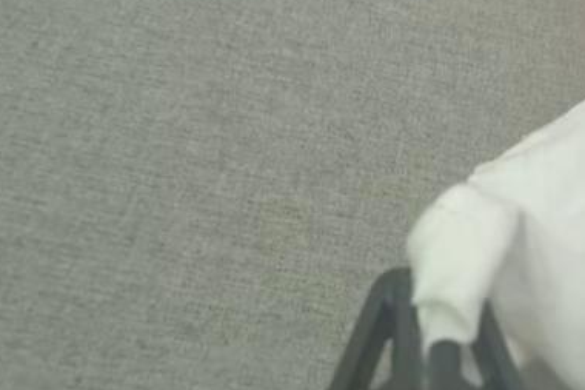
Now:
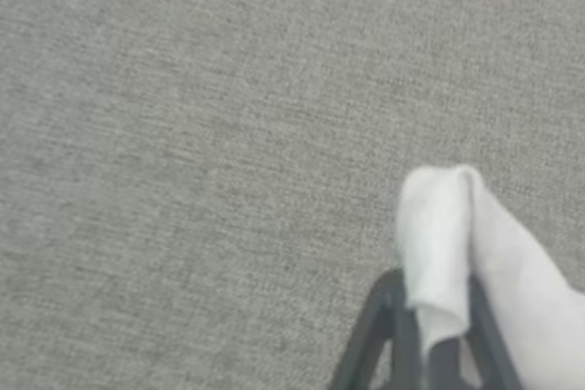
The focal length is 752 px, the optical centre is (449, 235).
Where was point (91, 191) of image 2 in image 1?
[241, 355]
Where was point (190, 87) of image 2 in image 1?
[315, 233]
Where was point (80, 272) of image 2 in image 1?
out of view
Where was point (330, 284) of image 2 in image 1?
out of view
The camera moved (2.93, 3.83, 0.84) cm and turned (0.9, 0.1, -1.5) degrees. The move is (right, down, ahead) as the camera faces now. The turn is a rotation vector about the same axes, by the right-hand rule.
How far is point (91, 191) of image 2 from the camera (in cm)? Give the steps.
Same point in image 1: (241, 355)
Lens distortion: small
Without the rotation = (241, 355) rotated by (-0.9, -0.1, 1.5) degrees = (236, 362)
Disparity in y = 362 − 191 = 171 px
Pixels from centre = 362 − 235 = 127 px
Depth = (focal length × move down − pixels from centre × move ahead) ÷ disparity = (752 × 3.83 − 127 × 0.84) ÷ 171 = (2880.16 − 106.68) ÷ 171 = 2773.48 ÷ 171 = 16.2 cm
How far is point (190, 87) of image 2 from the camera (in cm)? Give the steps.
Same point in image 1: (315, 233)
Lens distortion: small
Without the rotation = (315, 233) rotated by (-0.9, -0.1, 1.5) degrees = (314, 241)
Disparity in y = 241 − 87 = 154 px
Pixels from centre = 241 − 235 = 6 px
Depth = (focal length × move down − pixels from centre × move ahead) ÷ disparity = (752 × 3.83 − 6 × 0.84) ÷ 154 = (2880.16 − 5.04) ÷ 154 = 2875.12 ÷ 154 = 18.7 cm
